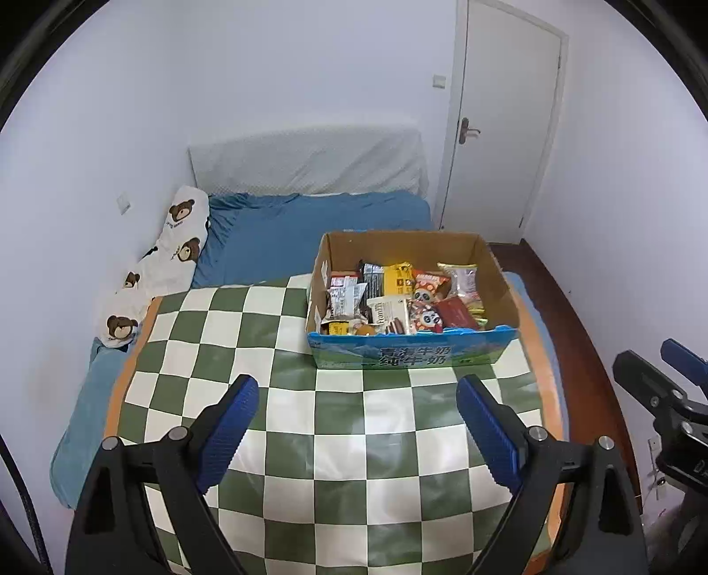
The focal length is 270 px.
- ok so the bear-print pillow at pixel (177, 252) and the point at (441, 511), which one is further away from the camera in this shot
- the bear-print pillow at pixel (177, 252)
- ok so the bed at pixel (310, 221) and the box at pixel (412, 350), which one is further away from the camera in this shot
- the bed
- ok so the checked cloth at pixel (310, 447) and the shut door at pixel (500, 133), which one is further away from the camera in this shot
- the shut door
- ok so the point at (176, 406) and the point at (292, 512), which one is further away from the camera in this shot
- the point at (176, 406)
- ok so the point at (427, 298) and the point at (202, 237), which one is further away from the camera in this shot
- the point at (202, 237)
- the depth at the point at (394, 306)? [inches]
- 17.4 inches
